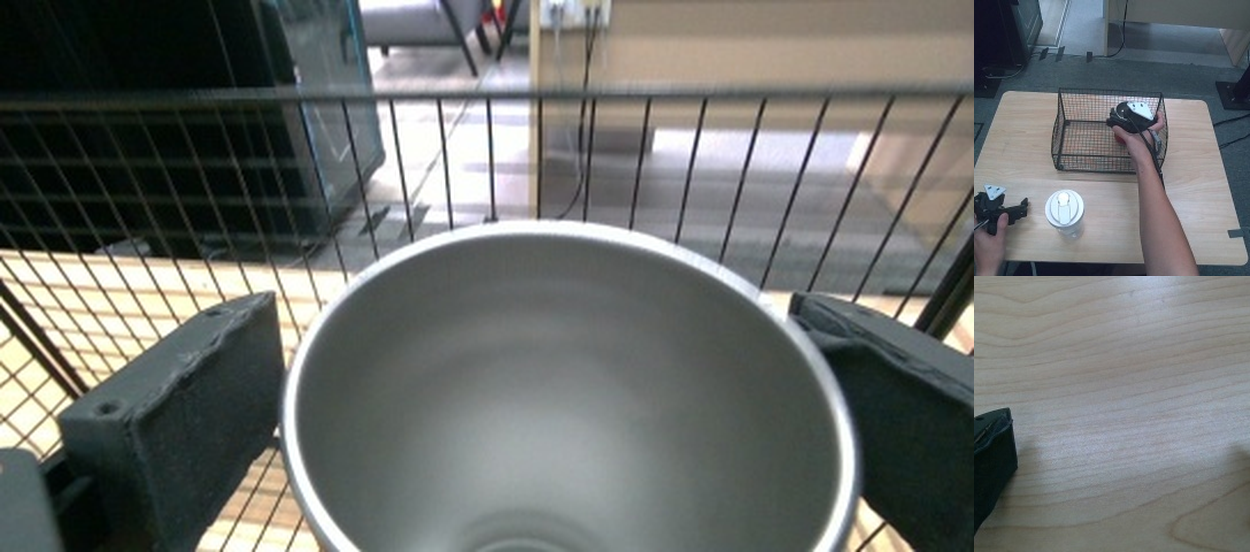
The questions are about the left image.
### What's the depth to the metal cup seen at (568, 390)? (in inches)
5.1 inches

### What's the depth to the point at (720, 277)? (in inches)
3.9 inches

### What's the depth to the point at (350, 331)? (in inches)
3.8 inches

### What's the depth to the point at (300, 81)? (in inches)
53.0 inches

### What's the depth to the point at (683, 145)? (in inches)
80.6 inches

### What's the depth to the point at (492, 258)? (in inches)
4.6 inches

